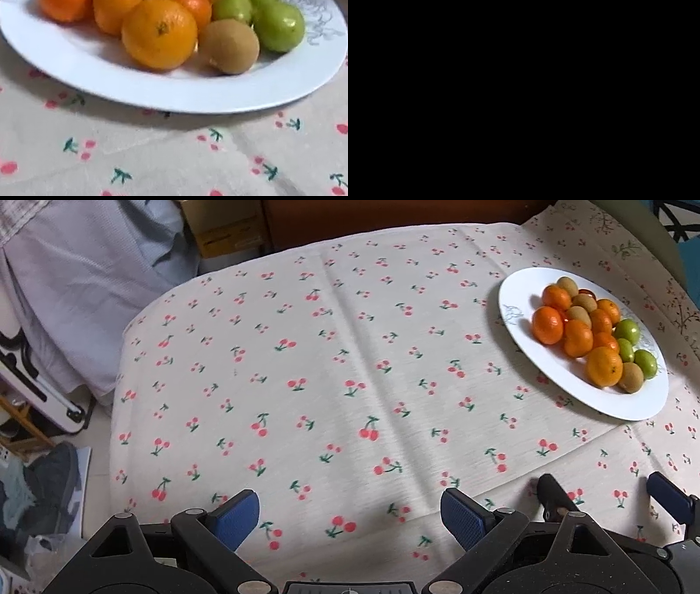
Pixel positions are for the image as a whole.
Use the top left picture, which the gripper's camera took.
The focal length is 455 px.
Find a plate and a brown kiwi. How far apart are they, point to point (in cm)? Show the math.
Plate: pixel (53, 49), depth ~ 22.0 cm
Brown kiwi: pixel (230, 46), depth ~ 20.4 cm
Offset in the image plane ~ 8.3 cm
Depth offset = 22.0 - 20.4 = 1.6 cm
Straight-line distance = sqrt(offset in the image plane**2 + depth offset**2) = sqrt(8.3**2 + 1.6**2) = 8.5 cm
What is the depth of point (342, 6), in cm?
28.3
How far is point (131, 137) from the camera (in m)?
0.19
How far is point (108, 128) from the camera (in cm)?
19.3
